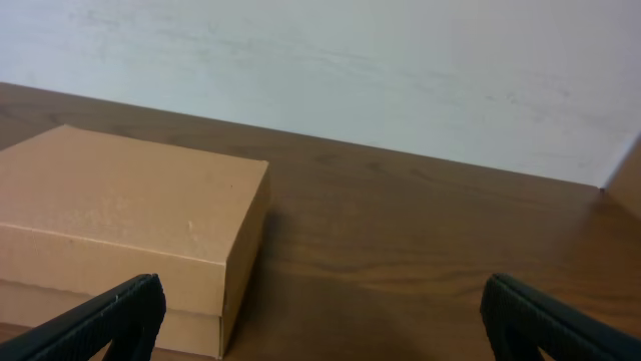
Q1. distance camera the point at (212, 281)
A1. The camera is 19.6 cm from the point at (212, 281).

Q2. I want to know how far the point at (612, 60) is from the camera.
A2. Estimated at 53.5 cm.

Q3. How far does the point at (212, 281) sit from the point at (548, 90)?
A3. I get 63.2 cm.

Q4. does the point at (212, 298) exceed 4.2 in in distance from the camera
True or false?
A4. true

